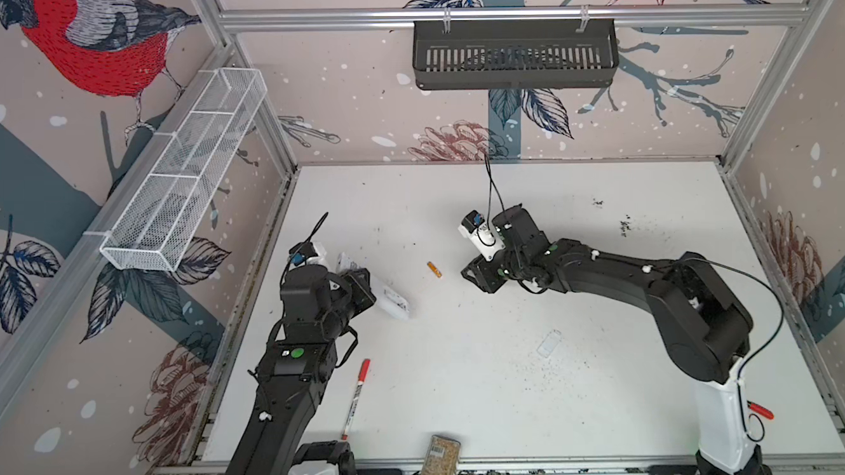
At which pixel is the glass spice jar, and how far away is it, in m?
(438, 472), 0.728 m
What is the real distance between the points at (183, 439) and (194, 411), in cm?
5.0
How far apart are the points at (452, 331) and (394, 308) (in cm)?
13.5
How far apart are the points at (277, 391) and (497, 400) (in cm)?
43.3
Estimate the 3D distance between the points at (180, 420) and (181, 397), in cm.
4.0
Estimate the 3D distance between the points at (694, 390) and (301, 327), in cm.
52.6
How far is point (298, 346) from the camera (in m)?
0.602
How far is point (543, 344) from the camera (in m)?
0.914
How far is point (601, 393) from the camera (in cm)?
86.6
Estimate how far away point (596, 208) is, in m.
1.147
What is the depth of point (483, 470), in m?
0.783
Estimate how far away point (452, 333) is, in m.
0.929
